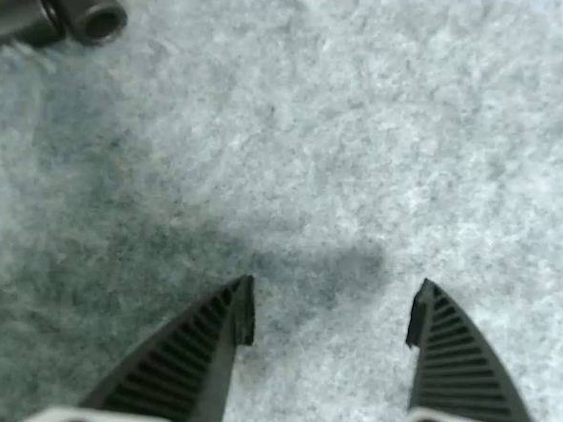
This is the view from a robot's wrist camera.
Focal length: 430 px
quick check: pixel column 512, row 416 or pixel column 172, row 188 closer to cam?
pixel column 512, row 416
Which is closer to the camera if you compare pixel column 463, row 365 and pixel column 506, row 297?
pixel column 463, row 365
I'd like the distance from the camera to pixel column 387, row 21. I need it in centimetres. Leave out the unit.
14.8
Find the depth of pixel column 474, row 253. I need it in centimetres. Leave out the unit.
13.7
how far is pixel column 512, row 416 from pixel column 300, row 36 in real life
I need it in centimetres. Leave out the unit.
12.4
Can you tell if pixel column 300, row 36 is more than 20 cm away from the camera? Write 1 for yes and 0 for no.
0
